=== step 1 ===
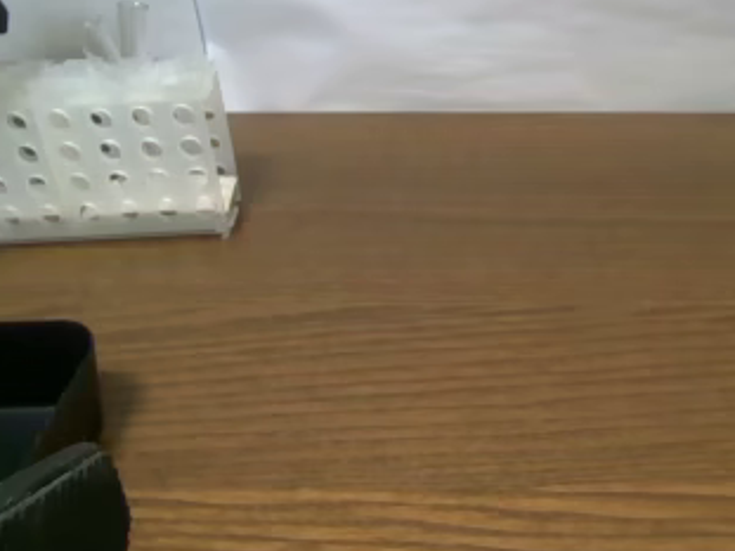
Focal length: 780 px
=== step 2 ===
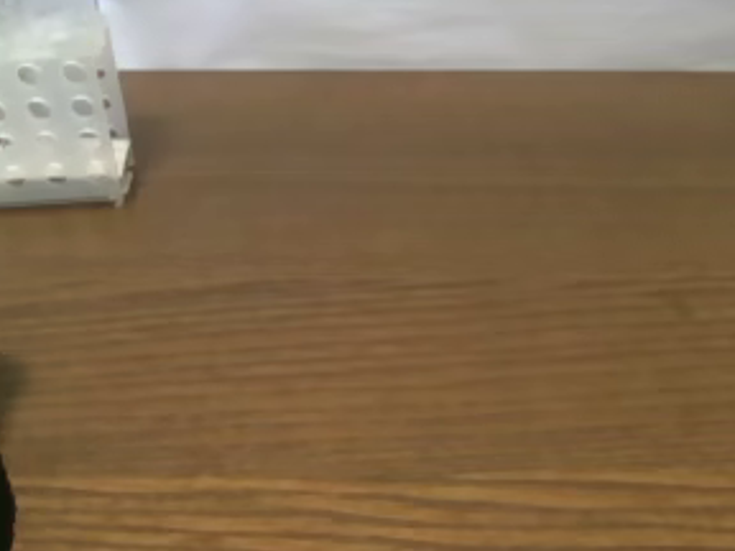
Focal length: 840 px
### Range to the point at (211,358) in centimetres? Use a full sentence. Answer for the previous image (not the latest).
The range from the camera to the point at (211,358) is 39.5 centimeters.

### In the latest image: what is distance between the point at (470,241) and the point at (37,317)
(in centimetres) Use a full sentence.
Measured point to point, the point at (470,241) and the point at (37,317) are 21.5 centimeters apart.

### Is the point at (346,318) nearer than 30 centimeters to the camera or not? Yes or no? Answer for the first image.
no

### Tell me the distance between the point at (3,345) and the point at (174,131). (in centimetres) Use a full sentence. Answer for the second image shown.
From the point at (3,345) to the point at (174,131) it is 21.2 centimeters.

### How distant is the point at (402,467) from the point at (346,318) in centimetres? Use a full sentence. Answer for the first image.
The vector from the point at (346,318) to the point at (402,467) has a length of 10.9 centimeters.

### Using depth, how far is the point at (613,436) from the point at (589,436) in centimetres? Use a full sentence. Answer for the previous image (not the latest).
In the real scene, the point at (613,436) and the point at (589,436) are separated by 1.0 centimeters, point to point.

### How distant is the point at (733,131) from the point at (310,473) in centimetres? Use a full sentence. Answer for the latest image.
Measured point to point, the point at (310,473) and the point at (733,131) are 38.1 centimeters apart.

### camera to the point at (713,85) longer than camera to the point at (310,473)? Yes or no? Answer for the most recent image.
yes

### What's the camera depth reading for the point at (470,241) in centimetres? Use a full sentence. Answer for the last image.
From the lens, the point at (470,241) is about 44.0 centimeters away.

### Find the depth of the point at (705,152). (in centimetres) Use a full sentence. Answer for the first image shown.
The image puts the point at (705,152) at a depth of 53.7 centimeters.

